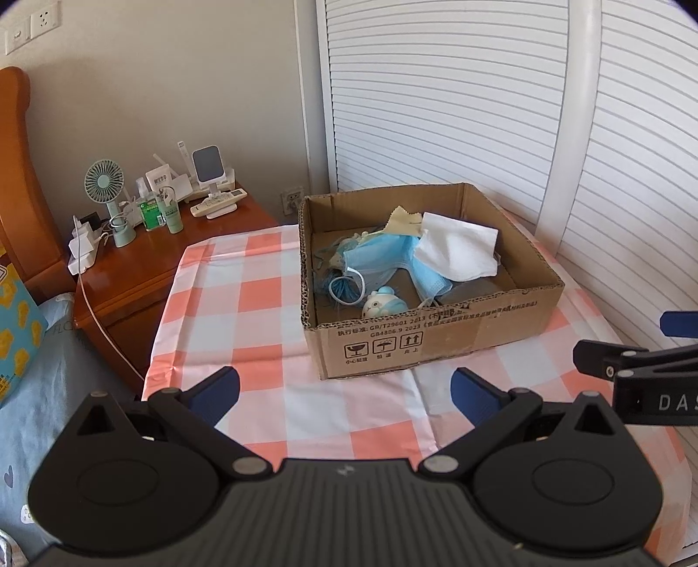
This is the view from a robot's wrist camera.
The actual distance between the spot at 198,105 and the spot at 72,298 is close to 24.2 inches.
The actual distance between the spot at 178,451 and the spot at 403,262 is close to 13.5 inches.
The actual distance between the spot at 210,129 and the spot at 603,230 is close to 38.4 inches.
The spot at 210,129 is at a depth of 31.8 inches.
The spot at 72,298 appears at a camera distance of 21.8 inches.
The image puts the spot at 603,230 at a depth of 14.3 inches.
